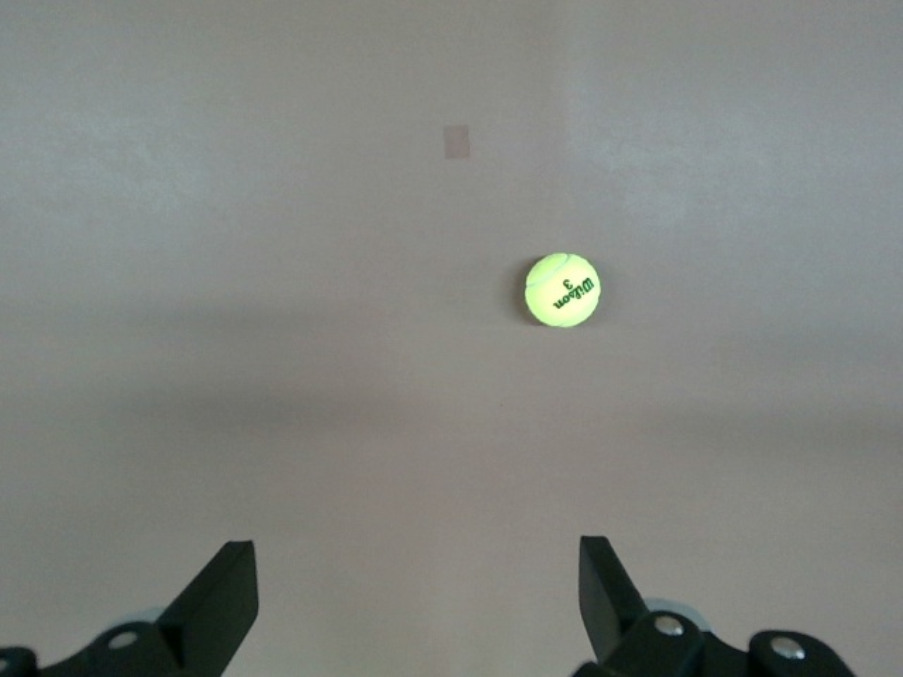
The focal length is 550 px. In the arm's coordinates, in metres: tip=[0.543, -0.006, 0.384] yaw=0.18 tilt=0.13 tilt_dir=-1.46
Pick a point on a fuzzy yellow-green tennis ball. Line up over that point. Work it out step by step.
Fuzzy yellow-green tennis ball: pixel (562, 292)
Going straight down, the gripper lands at: (448, 324)
Error right in the picture ≈ 0.102 m
Error up in the picture ≈ 0.036 m
Picture right, in the arm's axes = (cos(yaw), sin(yaw)) = (cos(0.18), sin(0.18)) = (0.984, 0.179)
Picture up, in the arm's axes = (-sin(yaw), cos(yaw)) = (-0.179, 0.984)
Move = error right × picture right + error up × picture up = 0.102 × (0.984, 0.179) + 0.036 × (-0.179, 0.984) = (0.094, 0.054) m
Target = tip + move = (0.543, -0.006) + (0.094, 0.054) = (0.637, 0.048) m
Length of the move = √(0.094² + 0.054²) = 0.108 m
Lined up before moving (within 0.02 m)? 0.108 ≥ 0.02, so no
